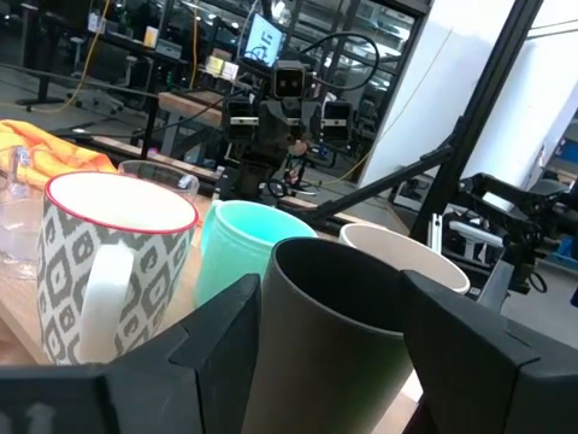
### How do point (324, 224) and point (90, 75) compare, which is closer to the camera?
point (324, 224)

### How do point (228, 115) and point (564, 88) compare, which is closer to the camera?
point (228, 115)

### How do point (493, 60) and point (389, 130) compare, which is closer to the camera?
point (493, 60)

